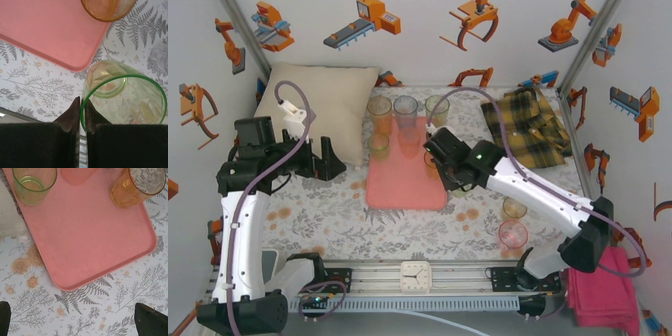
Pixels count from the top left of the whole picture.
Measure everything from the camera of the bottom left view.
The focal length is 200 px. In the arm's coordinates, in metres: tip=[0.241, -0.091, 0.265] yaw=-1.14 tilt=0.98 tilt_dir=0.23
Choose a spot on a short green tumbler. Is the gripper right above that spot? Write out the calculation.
Short green tumbler: pixel (34, 175)
Where the gripper would land: (35, 301)
Offset right in the image: about -0.009 m
Offset up in the image: about 0.243 m
Image right, in the arm's axes = (cos(yaw), sin(yaw)) = (cos(-1.14), sin(-1.14)) = (0.418, -0.909)
Image up, in the arm's axes = (-sin(yaw), cos(yaw)) = (0.909, 0.418)
Move = offset right * image right + offset up * image up = -0.009 * (0.418, -0.909) + 0.243 * (0.909, 0.418) = (0.217, 0.110) m
Goal = tip + move = (0.241, -0.091) + (0.217, 0.110) = (0.458, 0.019) m
Length of the move = sqrt(0.217^2 + 0.110^2) = 0.243 m
Lined up (within 0.02 m)? 0.243 >= 0.02, so no
